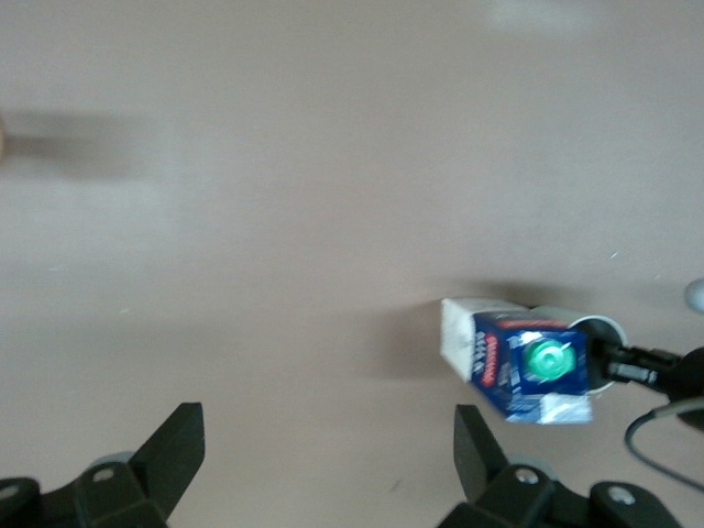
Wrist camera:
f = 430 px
Give me the depth of the spot at pixel (244,37).
[A] 106.8 cm
[B] 49.7 cm
Answer: [B]
Say how far the spot at pixel (426,381) is from the spot at pixel (261,97).
[A] 77.1 cm
[B] 147.8 cm
[C] 40.2 cm
Answer: [C]
How far does the camera sit from the spot at pixel (4,285)?
[A] 28.6 cm
[B] 50.8 cm
Answer: [B]
What's the range from the camera to the spot at pixel (426,381)?
[A] 113.0 cm
[B] 54.0 cm
[C] 236.6 cm
Answer: [B]
What is the depth value of the spot at pixel (655,404)?
[A] 33.1 cm
[B] 55.8 cm
[C] 94.1 cm
Answer: [B]
Who is nearer to the camera, the spot at pixel (107,229) or the spot at pixel (88,495)?
[A] the spot at pixel (88,495)
[B] the spot at pixel (107,229)
Answer: [A]
What's the distance to the spot at pixel (261,97) from the camera position?
[A] 26.3 cm
[B] 50.3 cm
Answer: [B]
